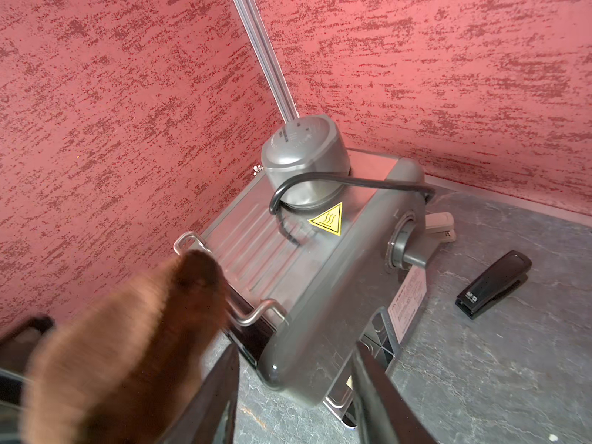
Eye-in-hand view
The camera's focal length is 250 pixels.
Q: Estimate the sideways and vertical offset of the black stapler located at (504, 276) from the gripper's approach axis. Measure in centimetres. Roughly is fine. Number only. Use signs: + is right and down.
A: 29, 13
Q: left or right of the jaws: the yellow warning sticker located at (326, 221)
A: right
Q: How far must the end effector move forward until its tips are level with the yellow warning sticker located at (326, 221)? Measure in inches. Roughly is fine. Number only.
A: 5
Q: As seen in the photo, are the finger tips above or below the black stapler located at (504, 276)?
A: below
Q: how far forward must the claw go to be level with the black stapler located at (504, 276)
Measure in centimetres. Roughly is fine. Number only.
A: 21
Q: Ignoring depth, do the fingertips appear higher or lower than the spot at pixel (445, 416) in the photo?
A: higher
